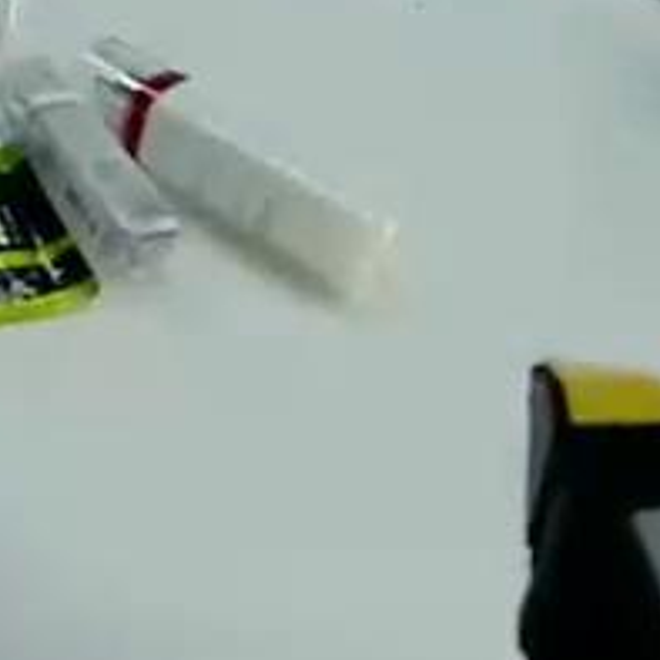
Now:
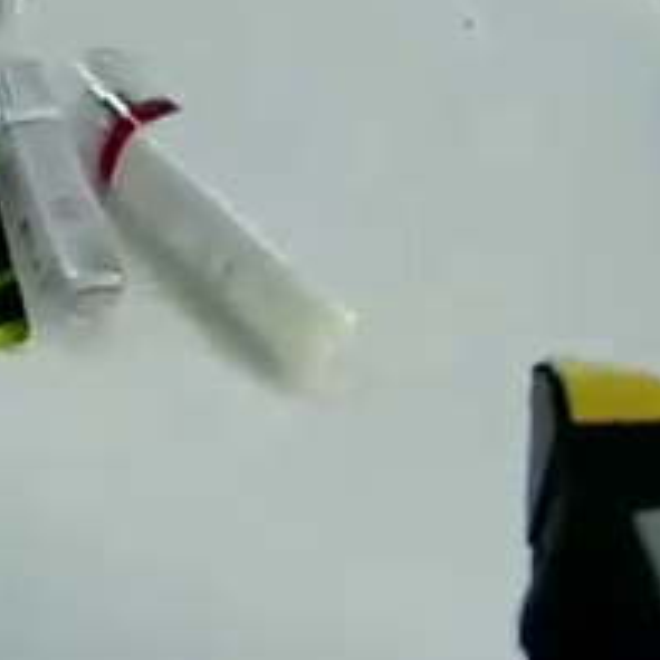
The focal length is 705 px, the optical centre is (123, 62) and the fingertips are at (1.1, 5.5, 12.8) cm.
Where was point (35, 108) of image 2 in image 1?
[56, 93]
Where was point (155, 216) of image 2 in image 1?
[189, 173]
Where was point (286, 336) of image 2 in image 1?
[330, 260]
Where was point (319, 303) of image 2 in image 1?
[358, 218]
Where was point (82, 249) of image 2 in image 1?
[131, 203]
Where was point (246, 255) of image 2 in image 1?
[284, 192]
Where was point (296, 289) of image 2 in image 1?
[334, 209]
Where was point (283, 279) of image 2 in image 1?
[324, 208]
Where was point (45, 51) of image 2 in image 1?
[51, 50]
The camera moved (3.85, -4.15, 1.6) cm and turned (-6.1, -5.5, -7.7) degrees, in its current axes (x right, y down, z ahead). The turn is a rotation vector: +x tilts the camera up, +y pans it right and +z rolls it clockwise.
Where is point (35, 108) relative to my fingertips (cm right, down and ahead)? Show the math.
Match in image 1: (56, 93)
Lens distortion: small
Corrected for the turn = (56, 93) rotated by (6.1, 5.5, 7.7) degrees = (125, 13)
Parallax in y = 13 - 108 = -95 px
Pixels from centre = 13 - 62 = -49 px
Depth = (focal length * move down - pixels from centre * move ahead) / parallax = (705 * (-4.15) - (-49) * 1.6) / (-95) = (-2925.75 - (-78.4)) / (-95) = -2847.35 / (-95) = 30.0 cm
Right of the camera = (x - centre x) * depth / focal length = (35 - 123) * 30.0 / 705 = -3.7 cm
Down from the camera = (y - centre y) * depth / focal length = (108 - 62) * 30.0 / 705 = 2.0 cm
Offset = (right, down, depth) - fingertips = (-3.7, 2.0, 30.0) - (1.1, 5.5, 12.8) = (-4.8, -3.5, 17.2) cm
Between the fingers? no
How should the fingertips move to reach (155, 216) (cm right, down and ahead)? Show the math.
Match in image 1: (189, 173)
Lens distortion: small
Corrected for the turn = (189, 173) rotated by (6.1, 5.5, 7.7) degrees = (246, 111)
Parallax in y = 111 - 216 = -105 px
Pixels from centre = 111 - 62 = 49 px
Depth = (focal length * move down - pixels from centre * move ahead) / parallax = (705 * (-4.15) - 49 * 1.6) / (-105) = (-2925.75 - 78.4) / (-105) = -3004.15 / (-105) = 28.6 cm
Right of the camera = (x - centre x) * depth / focal length = (155 - 123) * 28.6 / 705 = 1.3 cm
Down from the camera = (y - centre y) * depth / focal length = (216 - 62) * 28.6 / 705 = 6.2 cm
Offset = (right, down, depth) - fingertips = (1.3, 6.2, 28.6) - (1.1, 5.5, 12.8) = (0.2, 0.7, 15.8) cm
Between the fingers? no
